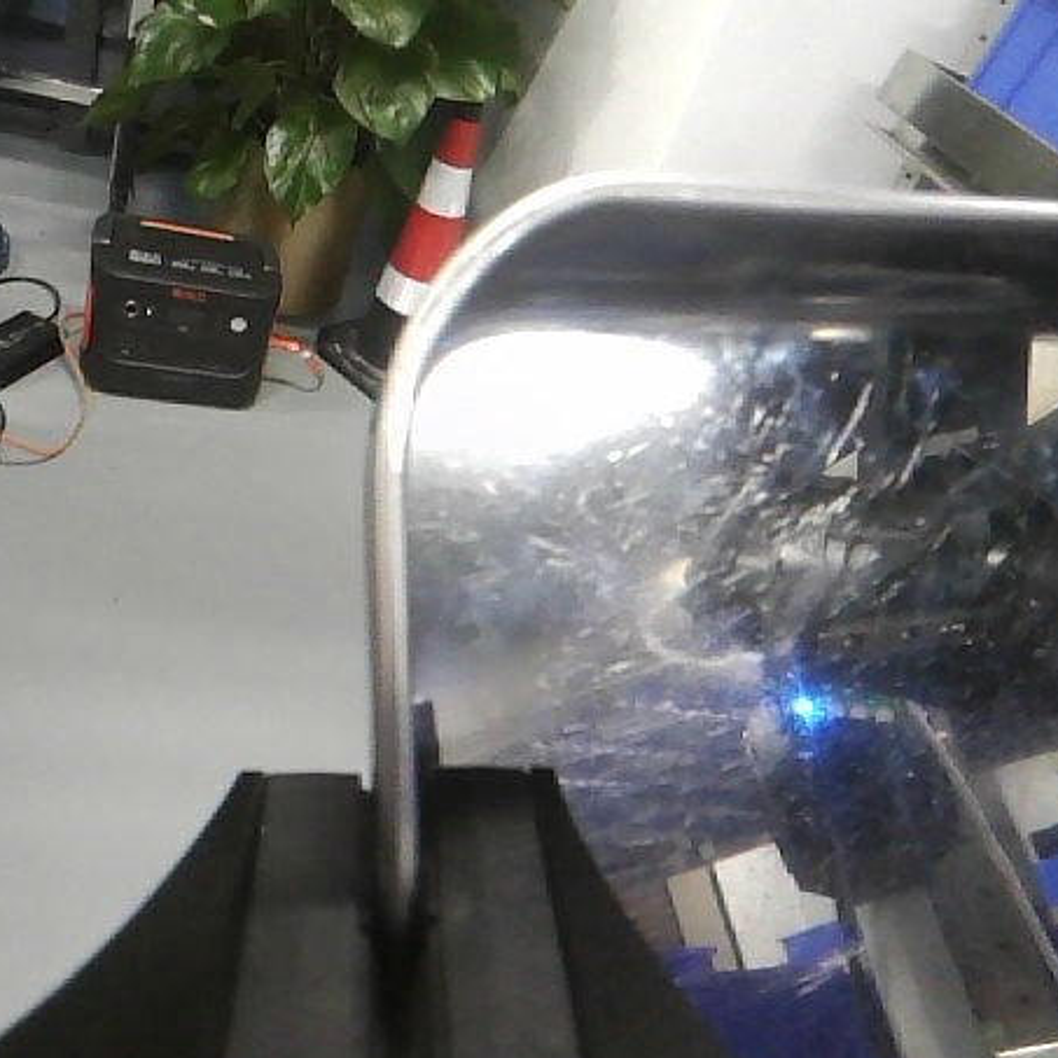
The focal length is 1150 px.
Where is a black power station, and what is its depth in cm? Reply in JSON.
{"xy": [181, 311], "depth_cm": 181.7}
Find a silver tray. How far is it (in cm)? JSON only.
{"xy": [706, 587], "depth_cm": 19.3}
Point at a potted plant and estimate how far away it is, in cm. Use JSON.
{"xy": [311, 71], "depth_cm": 187.4}
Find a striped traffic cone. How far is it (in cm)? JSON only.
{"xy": [437, 197], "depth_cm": 195.9}
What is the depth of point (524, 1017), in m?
0.087
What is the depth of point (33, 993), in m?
1.148
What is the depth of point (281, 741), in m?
1.450
